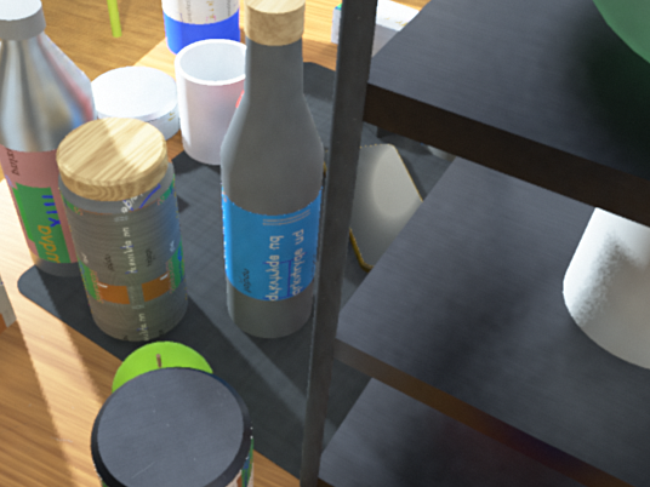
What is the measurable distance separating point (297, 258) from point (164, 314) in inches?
3.93

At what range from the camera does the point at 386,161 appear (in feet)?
2.08

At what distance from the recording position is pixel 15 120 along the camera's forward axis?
43.6 centimetres

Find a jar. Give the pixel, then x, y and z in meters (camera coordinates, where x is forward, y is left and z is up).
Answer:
(125, 225), at (0.414, 0.113, 0.010)

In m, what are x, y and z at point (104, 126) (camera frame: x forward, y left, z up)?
(0.428, 0.129, 0.069)

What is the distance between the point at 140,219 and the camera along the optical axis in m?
0.42

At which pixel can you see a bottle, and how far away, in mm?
[272,172], 405 mm

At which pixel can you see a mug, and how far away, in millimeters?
[206, 98], 586 millimeters

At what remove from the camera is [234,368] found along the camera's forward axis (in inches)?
19.10

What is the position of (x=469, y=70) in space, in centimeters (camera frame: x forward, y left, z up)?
(24.3, -4.6, 5.5)

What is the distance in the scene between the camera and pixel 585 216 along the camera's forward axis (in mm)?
394

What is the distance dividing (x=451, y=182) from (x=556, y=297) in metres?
0.09

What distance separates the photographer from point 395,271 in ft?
1.17

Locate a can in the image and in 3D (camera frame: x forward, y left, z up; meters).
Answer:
[140, 97], at (0.637, 0.160, 0.127)

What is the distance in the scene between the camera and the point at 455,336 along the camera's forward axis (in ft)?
1.09

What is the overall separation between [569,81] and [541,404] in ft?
0.45

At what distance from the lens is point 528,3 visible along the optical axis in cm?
27.6
